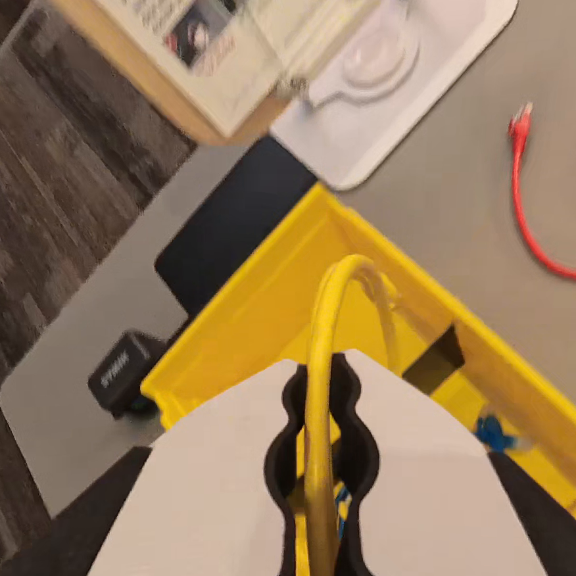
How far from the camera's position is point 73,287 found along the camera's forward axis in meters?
1.869

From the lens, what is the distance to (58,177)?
6.941 feet

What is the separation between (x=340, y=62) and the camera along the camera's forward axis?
57.4 centimetres

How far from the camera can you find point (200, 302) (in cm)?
56.7

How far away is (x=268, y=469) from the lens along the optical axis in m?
0.086

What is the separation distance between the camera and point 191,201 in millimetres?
627

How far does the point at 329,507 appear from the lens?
0.113 m

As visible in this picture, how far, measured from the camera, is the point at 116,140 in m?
2.006

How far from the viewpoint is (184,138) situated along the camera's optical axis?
182.9cm

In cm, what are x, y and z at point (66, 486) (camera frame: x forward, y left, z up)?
(57.1, 24.4, -22.6)

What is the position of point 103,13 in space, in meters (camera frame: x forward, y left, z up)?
(0.366, 0.107, 0.154)
